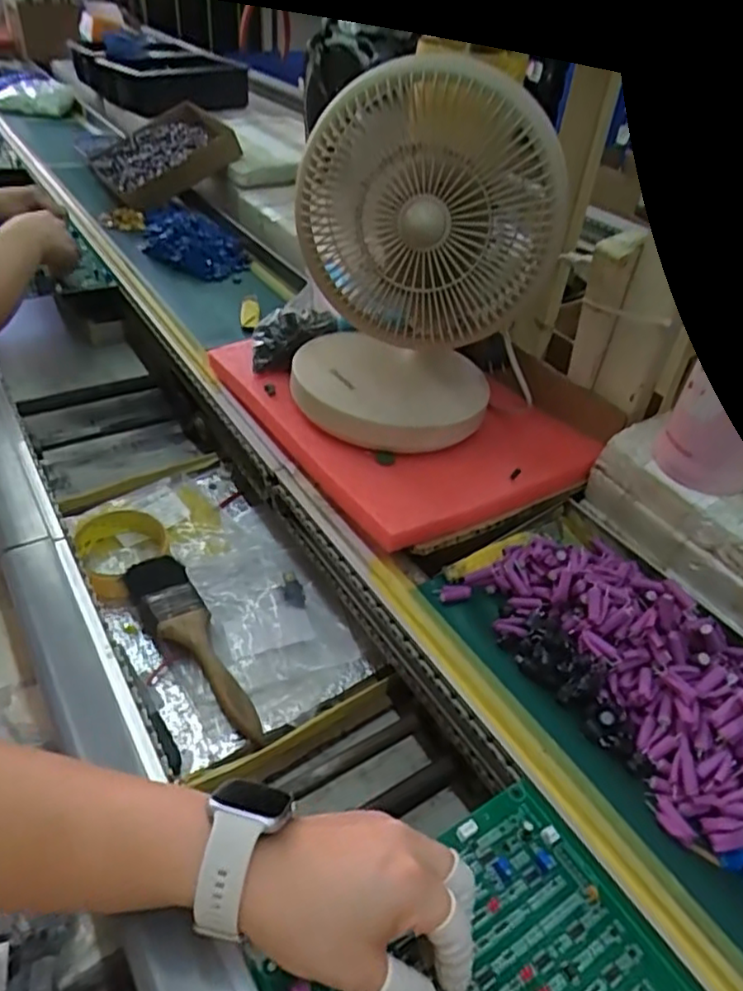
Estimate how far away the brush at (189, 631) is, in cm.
55.6
